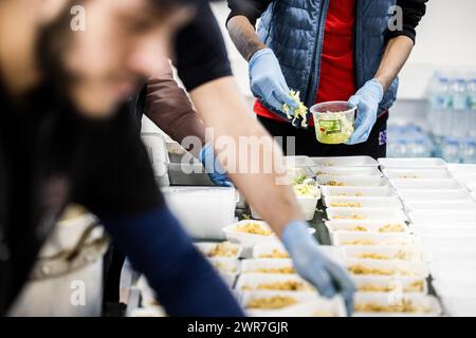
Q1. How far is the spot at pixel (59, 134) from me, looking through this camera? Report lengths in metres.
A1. 1.429m

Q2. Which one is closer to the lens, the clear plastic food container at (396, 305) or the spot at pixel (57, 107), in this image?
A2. the spot at pixel (57, 107)

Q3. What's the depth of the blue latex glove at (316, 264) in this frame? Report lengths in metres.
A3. 1.750m

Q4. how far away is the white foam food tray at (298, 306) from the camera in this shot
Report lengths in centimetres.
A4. 175.5cm

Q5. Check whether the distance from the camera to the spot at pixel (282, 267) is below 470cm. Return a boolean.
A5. true

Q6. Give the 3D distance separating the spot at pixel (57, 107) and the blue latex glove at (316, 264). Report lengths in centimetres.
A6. 57.6cm

